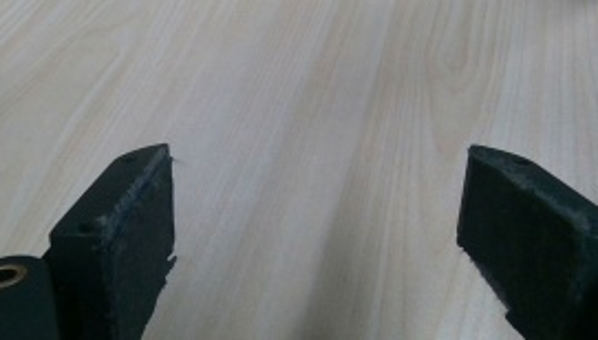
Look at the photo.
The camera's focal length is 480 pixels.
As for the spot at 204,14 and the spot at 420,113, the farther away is the spot at 204,14.
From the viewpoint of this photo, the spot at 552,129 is 210 mm away.
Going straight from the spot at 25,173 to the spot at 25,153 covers 10 mm.
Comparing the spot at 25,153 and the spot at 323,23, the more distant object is the spot at 323,23.
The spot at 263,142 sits 203 mm from the camera.
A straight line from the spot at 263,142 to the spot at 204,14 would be 91 mm long.
